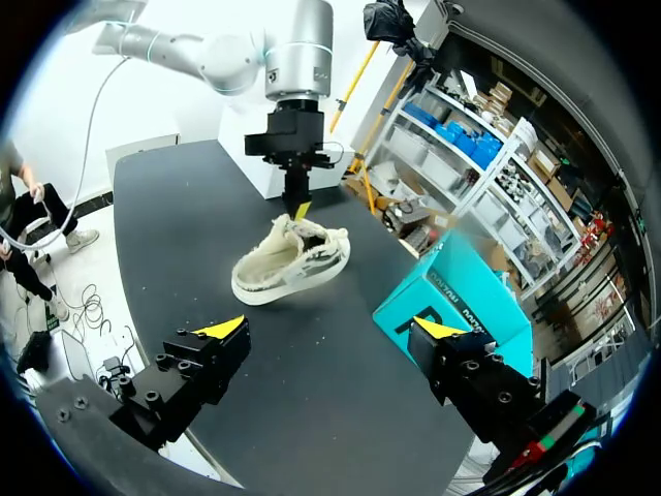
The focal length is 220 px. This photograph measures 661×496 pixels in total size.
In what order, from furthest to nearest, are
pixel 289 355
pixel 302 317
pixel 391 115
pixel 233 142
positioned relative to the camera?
1. pixel 391 115
2. pixel 233 142
3. pixel 302 317
4. pixel 289 355

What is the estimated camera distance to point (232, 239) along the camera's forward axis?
0.410 meters

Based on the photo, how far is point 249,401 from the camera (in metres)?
0.232

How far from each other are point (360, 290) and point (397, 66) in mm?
2463

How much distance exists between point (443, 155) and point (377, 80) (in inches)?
42.34

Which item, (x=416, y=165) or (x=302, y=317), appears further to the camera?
(x=416, y=165)

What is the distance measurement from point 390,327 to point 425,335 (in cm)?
33.0

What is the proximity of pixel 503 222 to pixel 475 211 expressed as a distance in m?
0.327

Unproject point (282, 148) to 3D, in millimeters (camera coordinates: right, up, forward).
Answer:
(-62, 124, 251)

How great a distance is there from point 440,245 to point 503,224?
191.0 centimetres

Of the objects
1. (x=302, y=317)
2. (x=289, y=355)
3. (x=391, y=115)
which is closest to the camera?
(x=289, y=355)

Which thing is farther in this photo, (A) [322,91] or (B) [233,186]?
(B) [233,186]

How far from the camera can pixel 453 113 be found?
1888mm

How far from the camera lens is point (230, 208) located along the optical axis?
46.4cm

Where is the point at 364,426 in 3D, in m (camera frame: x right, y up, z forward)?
(0.053, -0.292, 0.260)

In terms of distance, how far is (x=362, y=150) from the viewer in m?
2.311

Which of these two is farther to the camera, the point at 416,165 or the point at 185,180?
the point at 416,165

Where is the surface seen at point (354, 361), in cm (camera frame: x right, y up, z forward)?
(4.1, -20.1, 34.1)

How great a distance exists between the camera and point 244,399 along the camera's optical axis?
231mm

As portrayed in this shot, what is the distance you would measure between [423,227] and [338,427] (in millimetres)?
1923

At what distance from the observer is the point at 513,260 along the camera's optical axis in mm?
1586

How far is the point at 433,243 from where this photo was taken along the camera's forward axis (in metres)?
1.916

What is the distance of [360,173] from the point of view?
248.5cm
